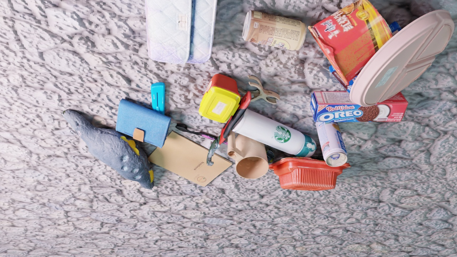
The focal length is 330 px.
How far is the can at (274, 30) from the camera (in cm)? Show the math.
Edges: (243, 24), (304, 37)
Real size across the view ≈ 12.4 cm
Size in the image = √((304 − 243)² + (37 − 24)²) = 62 px
Depth = focal length × real size ÷ size in the image = 330 × 12.4 ÷ 62 = 66.0 cm
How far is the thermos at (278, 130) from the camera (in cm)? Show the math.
Edges: (239, 120), (315, 150)
Real size across the view ≈ 20.8 cm
Size in the image = √((315 − 239)² + (150 − 120)²) = 82 px
Depth = focal length × real size ÷ size in the image = 330 × 20.8 ÷ 82 = 83.7 cm
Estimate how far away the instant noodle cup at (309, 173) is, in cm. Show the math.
Edges: (269, 164), (346, 168)
Real size across the view ≈ 20.8 cm
Size in the image = √((346 − 269)² + (168 − 164)²) = 77 px
Depth = focal length × real size ÷ size in the image = 330 × 20.8 ÷ 77 = 89.1 cm
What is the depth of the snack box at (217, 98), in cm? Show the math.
Edges: (230, 77), (213, 120)
Real size across the view ≈ 10.6 cm
Size in the image = √((230 − 213)² + (120 − 77)²) = 46 px
Depth = focal length × real size ÷ size in the image = 330 × 10.6 ÷ 46 = 76.0 cm
